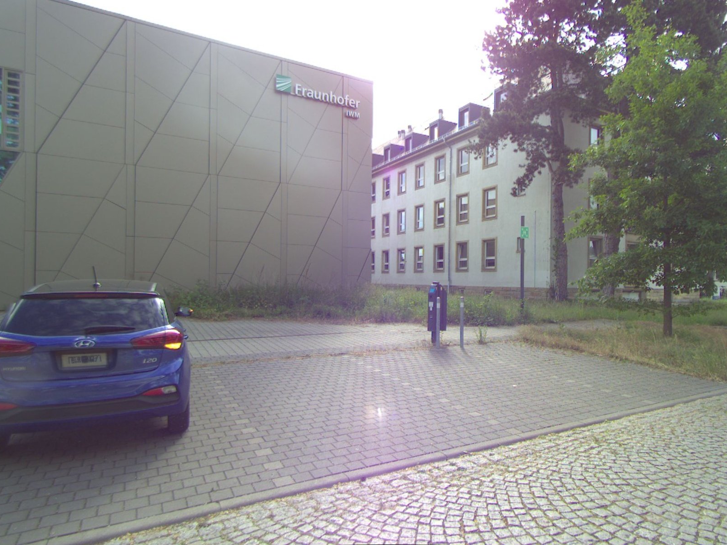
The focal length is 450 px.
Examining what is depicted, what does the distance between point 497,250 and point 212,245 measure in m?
19.0

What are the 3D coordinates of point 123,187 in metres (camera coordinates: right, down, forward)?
(-8.35, -2.86, 16.25)

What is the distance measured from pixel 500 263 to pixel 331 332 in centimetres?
2063

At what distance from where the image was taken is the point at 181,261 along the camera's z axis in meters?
17.1

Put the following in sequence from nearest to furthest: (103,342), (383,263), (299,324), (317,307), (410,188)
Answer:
1. (103,342)
2. (299,324)
3. (317,307)
4. (410,188)
5. (383,263)

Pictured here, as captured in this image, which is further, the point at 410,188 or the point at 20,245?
the point at 410,188

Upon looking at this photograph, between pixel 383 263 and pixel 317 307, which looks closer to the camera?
pixel 317 307

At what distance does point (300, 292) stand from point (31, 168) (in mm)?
9338

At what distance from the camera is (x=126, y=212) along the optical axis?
53.5 ft

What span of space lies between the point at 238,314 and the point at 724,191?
42.4 ft

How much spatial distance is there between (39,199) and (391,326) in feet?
39.8

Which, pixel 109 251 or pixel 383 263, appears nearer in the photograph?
pixel 109 251

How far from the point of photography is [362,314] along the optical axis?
14.3 metres

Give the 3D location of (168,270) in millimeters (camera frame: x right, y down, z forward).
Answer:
(-7101, -53, 16881)

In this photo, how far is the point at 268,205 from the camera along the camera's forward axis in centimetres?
1848

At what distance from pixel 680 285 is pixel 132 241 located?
55.4ft

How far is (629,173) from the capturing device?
10306 mm

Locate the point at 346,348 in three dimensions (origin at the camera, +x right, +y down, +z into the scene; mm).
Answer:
(-338, 1484, 9109)

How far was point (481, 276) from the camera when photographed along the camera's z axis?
101ft

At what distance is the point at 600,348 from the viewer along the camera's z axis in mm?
9214

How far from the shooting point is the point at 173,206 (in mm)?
16974

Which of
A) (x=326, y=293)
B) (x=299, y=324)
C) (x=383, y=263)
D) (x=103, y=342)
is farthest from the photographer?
(x=383, y=263)

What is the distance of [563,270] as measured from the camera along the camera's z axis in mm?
22025
